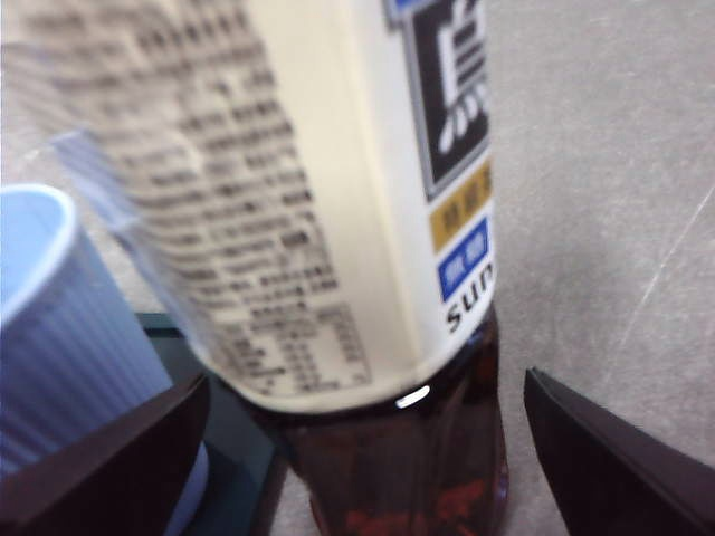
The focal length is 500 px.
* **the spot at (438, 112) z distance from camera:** 6 cm
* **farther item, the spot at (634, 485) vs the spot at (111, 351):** the spot at (111, 351)
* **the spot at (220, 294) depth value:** 7 cm
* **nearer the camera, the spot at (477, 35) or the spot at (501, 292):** the spot at (477, 35)
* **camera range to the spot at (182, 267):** 6 cm
